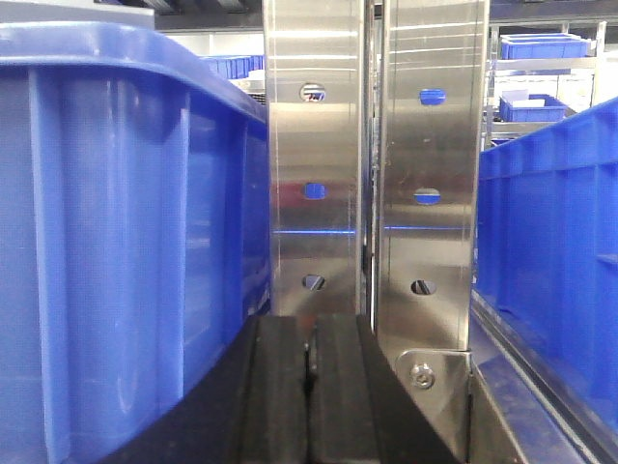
For the point at (475,171) and the blue bin wall at (105,242), how much farther from the camera is the first? Measure in cm. Around 3.7 cm
how far the blue bin wall at (105,242) from the point at (396,192)
Measure in cm. Around 12.7 cm
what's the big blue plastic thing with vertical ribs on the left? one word Bin
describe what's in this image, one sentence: Dark gripper fingers point toward two upright metal panels with holes, with large blue plastic bins on either side and smaller blue bins on shelves behind.
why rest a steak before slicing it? Resting lets the juices settle back into the meat so less runs out when you cut it.
Which object, the point at (101,137) or the point at (259,405), has more distance to the camera? The point at (101,137)
The point at (292,140) is how far from the camera? Measure in cm. Around 19.3 cm
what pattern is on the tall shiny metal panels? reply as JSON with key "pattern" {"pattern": "round holes in a vertical row"}
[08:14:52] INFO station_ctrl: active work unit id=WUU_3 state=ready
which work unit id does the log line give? The id is WUU_3
